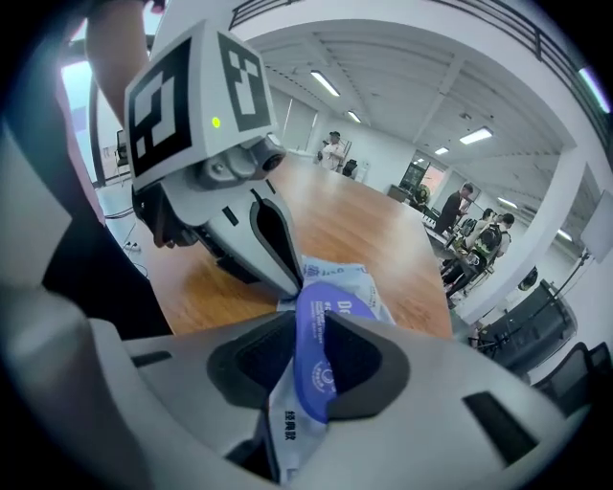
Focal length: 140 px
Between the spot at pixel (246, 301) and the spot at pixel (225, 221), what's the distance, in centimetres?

about 8.2 cm

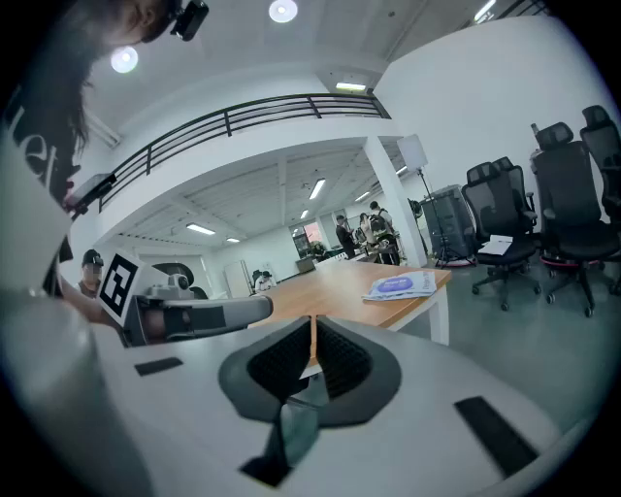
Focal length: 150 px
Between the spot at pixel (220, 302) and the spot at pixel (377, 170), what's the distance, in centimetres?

about 280.1 cm

